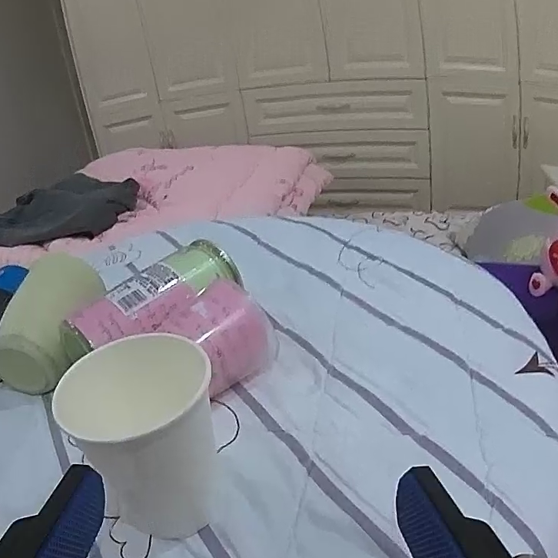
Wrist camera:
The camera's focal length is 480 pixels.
**In terms of width, is the paper cup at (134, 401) smaller than 80 mm?
(a) Yes
(b) No**
a

**Please say which way the paper cup must be moved horizontally for it to be centred in this photo.
(a) right
(b) left**
a

